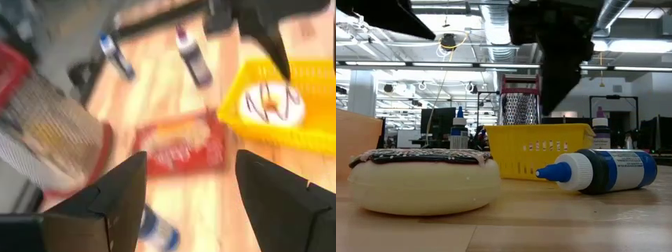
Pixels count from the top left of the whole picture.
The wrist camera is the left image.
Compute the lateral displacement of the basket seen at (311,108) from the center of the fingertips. right by 178 mm
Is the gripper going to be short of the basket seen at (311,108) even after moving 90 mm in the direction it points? yes
